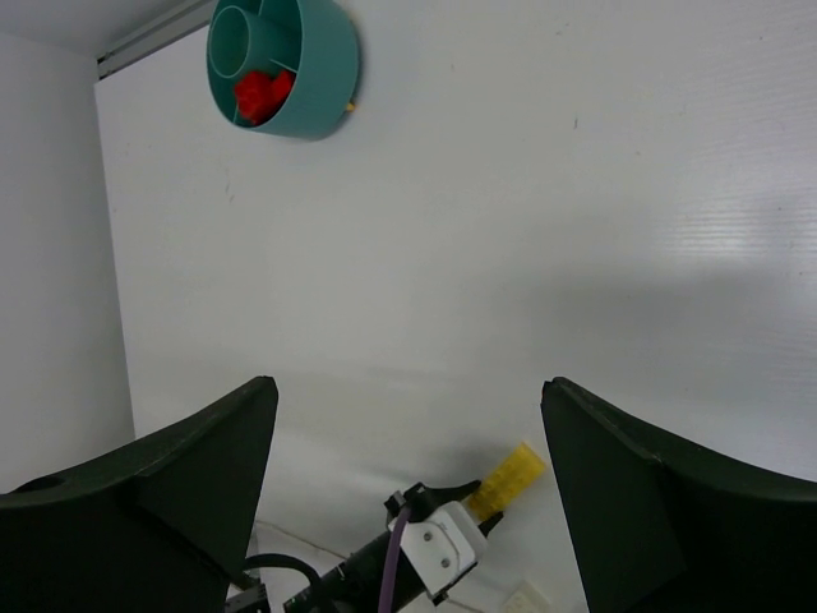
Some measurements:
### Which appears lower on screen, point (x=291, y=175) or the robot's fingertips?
The robot's fingertips are lower in the photo.

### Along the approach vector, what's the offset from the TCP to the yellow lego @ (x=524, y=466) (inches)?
4.7 inches along the approach axis.

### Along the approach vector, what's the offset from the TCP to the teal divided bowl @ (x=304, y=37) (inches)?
15.5 inches along the approach axis.

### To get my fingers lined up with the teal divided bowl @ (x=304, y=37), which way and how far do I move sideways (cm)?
9.4 centimetres to the left.

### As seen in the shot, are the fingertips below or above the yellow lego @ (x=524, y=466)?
The fingertips appear above the yellow lego @ (x=524, y=466) in the shot.

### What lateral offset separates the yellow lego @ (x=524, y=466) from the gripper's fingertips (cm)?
Looks like 10.4 centimetres to the right.

